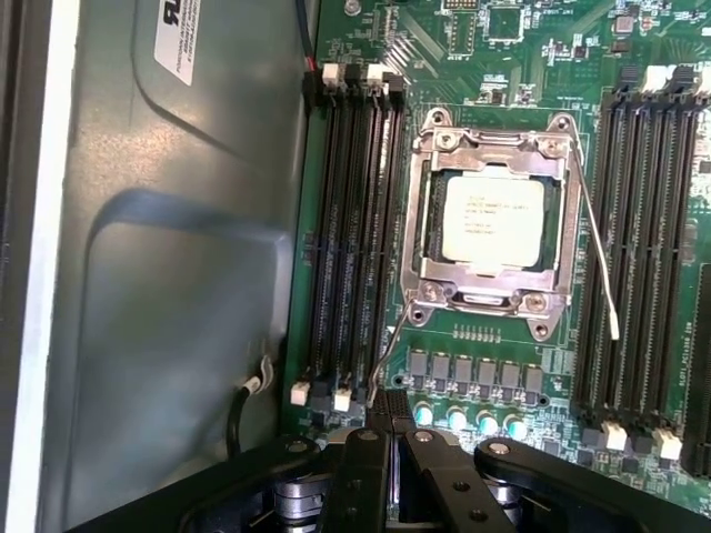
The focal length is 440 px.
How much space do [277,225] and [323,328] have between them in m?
0.055

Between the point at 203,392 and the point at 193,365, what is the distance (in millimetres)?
14

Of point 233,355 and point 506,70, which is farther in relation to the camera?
point 506,70

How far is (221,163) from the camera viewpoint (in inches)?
5.64

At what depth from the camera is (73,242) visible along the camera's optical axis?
3.50 inches

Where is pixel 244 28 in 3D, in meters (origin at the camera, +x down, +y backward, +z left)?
(-0.083, -0.148, 0.037)

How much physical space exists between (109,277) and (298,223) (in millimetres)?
124

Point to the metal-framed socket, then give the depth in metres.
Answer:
(422, 210), 0.205 metres

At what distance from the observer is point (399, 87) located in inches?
7.52

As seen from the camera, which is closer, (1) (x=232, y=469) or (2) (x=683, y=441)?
(1) (x=232, y=469)

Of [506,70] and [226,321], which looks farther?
[506,70]

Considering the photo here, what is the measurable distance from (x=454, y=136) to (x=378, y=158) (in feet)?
0.121

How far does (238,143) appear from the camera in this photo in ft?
0.503

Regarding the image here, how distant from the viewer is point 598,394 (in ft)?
0.632

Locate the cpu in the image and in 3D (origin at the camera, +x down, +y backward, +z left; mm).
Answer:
(494, 220), at (-23, -195, -63)

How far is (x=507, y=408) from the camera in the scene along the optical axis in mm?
202

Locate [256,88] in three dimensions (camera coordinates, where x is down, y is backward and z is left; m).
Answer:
(-0.068, -0.162, 0.037)

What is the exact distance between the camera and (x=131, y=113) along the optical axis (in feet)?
0.326

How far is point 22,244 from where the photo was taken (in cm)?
6.8
